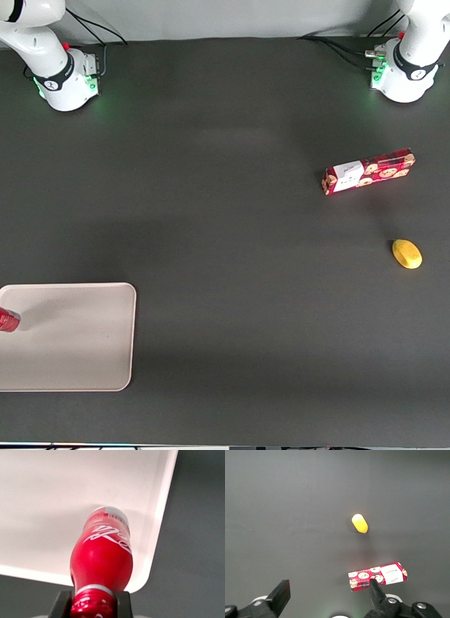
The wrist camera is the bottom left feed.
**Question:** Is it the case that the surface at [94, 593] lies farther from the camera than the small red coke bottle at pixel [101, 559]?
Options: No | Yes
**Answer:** No

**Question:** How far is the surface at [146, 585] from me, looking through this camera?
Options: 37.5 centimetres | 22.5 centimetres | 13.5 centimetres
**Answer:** 37.5 centimetres

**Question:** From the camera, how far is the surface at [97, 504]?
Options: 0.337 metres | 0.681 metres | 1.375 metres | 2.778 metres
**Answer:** 0.337 metres

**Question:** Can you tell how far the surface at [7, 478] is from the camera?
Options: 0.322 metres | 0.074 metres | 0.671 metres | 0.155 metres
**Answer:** 0.322 metres

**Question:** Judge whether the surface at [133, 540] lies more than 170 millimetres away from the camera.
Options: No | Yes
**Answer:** Yes

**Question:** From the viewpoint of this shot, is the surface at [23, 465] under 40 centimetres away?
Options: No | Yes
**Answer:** Yes

